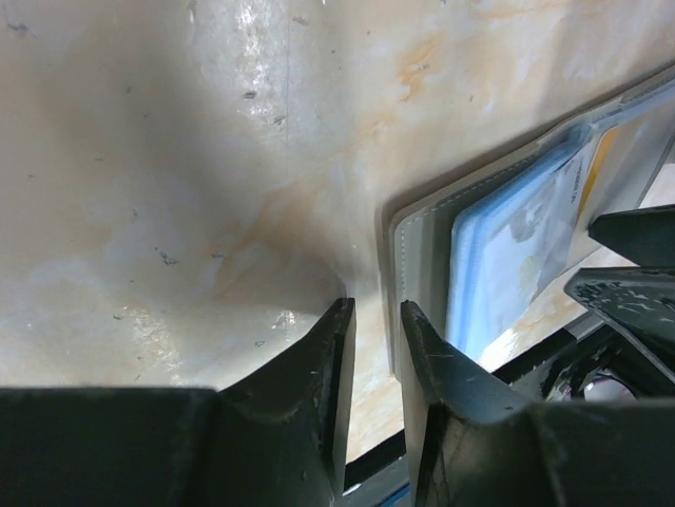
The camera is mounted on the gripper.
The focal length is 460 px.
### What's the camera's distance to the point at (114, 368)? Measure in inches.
5 in

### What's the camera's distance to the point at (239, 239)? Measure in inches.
4 in

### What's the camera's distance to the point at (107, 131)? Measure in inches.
3 in

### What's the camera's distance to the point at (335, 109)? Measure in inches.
4 in

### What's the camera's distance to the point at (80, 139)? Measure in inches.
3 in

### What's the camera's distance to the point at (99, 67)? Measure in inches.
3 in

